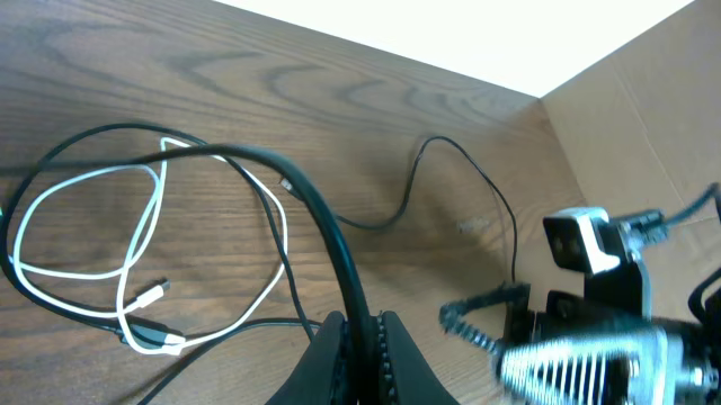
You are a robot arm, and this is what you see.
Pixel (x=336, y=71) vs pixel (x=674, y=344): is the first one farther from the camera? Write 1 for yes and 0 for no. -> 1
which one is more distant pixel (x=308, y=356) or pixel (x=176, y=341) -> Pixel (x=176, y=341).
So how far is pixel (x=83, y=389) from pixel (x=359, y=338)? -> 24.7 cm.
Could you estimate how far pixel (x=359, y=338) is from the camera? -> 8.4 cm.
